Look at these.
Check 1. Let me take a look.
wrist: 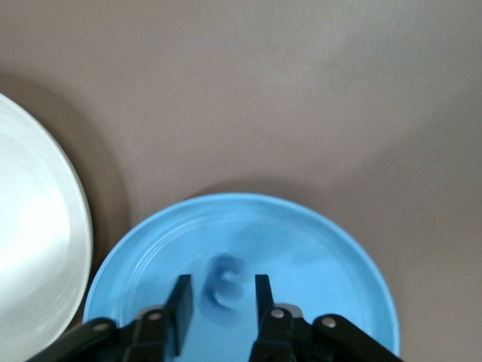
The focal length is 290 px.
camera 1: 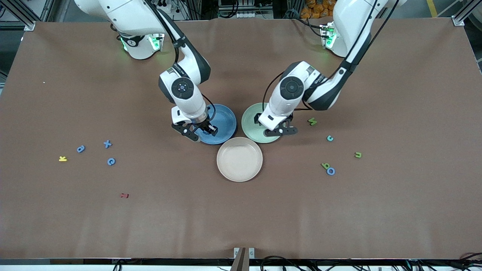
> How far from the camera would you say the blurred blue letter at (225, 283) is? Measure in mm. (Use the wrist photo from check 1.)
The depth of the blurred blue letter at (225, 283) is 197mm.
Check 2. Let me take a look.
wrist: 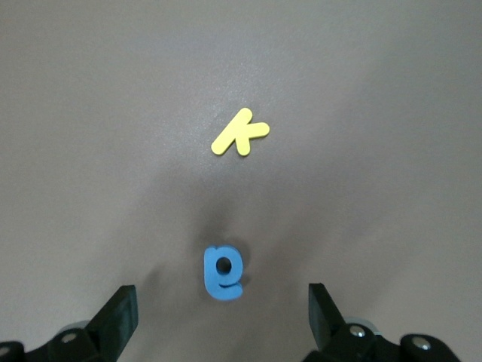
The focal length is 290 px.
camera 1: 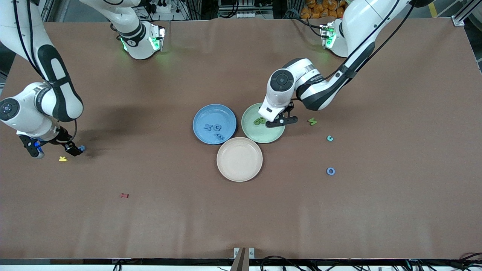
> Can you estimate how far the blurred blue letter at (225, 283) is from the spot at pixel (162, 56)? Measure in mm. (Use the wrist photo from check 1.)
The real-world distance between the spot at pixel (162, 56) and the blurred blue letter at (225, 283) is approximately 159mm.
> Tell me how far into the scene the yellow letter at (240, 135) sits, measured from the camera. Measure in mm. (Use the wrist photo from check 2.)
The range from the camera to the yellow letter at (240, 135) is 183mm.
